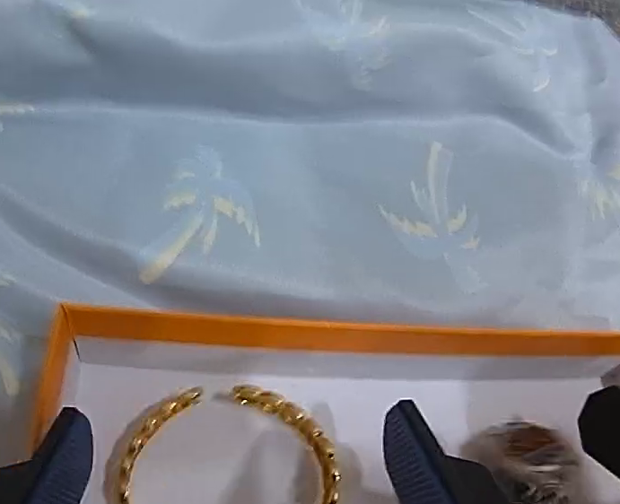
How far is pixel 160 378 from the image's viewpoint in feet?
0.492

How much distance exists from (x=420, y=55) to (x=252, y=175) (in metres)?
0.080

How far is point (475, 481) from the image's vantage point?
3.50 inches

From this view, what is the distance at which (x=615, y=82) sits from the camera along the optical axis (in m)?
0.219

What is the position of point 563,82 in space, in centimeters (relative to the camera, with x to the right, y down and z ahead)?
(11.2, -7.3, 21.5)

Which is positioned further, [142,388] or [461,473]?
[142,388]

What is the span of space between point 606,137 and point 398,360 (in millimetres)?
145

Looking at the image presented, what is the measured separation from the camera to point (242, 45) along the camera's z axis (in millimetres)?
185

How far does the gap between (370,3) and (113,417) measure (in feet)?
0.558

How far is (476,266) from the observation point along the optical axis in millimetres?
191

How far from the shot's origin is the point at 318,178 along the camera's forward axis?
0.198m

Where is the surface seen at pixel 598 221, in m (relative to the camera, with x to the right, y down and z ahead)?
(0.120, -0.013, 0.207)

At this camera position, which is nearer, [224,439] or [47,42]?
[224,439]

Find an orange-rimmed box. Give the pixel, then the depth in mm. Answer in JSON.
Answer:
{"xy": [352, 333], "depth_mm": 149}

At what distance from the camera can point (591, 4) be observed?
236 mm

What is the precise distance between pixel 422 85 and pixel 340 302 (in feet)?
0.301

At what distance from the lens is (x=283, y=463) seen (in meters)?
0.148

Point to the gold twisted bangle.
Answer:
[226, 488]

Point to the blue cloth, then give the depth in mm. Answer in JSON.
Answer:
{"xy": [145, 187], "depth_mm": 184}

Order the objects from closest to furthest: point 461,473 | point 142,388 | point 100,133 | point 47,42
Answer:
1. point 461,473
2. point 142,388
3. point 47,42
4. point 100,133
